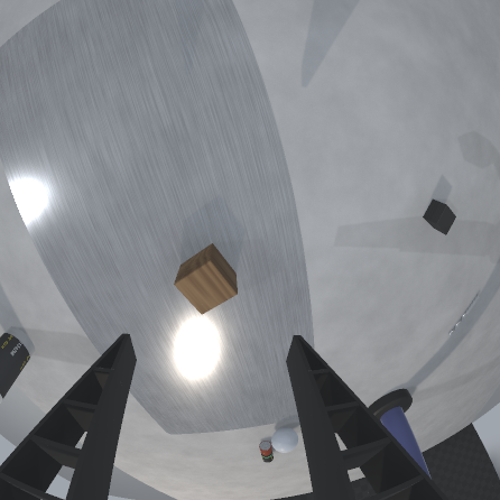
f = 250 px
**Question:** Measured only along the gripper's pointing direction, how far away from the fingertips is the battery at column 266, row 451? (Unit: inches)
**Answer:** 3.1 in.

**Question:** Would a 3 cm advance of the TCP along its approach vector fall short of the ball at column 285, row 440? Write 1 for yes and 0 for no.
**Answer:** 1

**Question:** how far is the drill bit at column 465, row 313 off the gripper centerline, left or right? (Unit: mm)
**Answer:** Right: 356 mm.

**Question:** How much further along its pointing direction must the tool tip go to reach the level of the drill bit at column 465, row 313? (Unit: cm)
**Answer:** 9.2 cm.

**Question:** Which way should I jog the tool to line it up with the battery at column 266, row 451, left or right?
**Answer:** Right.

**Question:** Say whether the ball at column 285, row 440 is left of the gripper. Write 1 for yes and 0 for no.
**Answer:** 0

